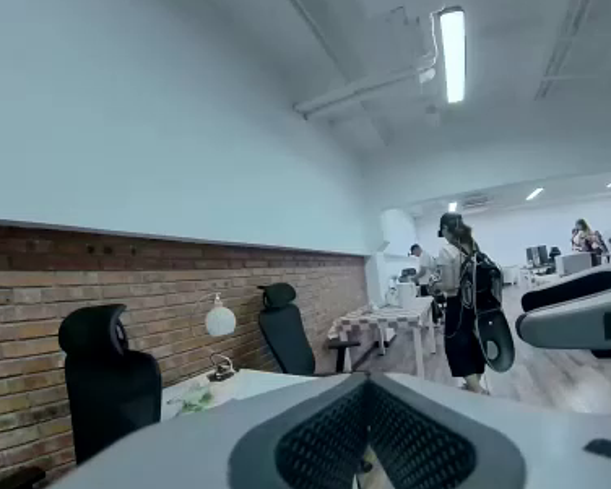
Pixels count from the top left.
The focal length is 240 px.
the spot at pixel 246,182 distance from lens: 1.58 metres.
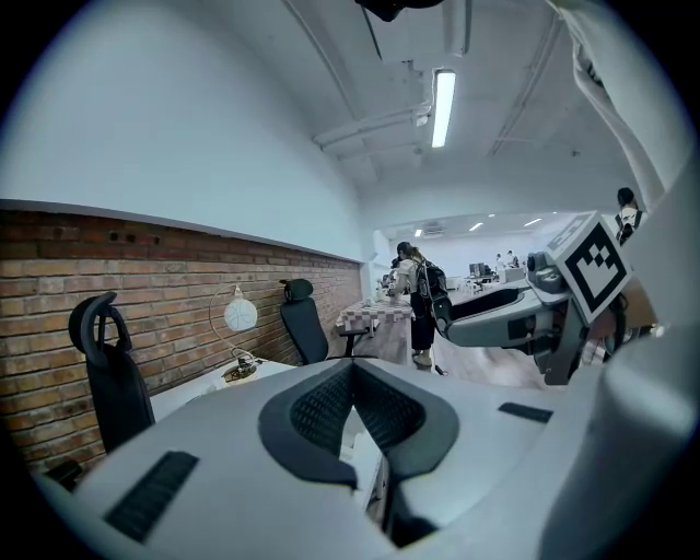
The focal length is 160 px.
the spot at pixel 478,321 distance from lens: 0.13 metres.
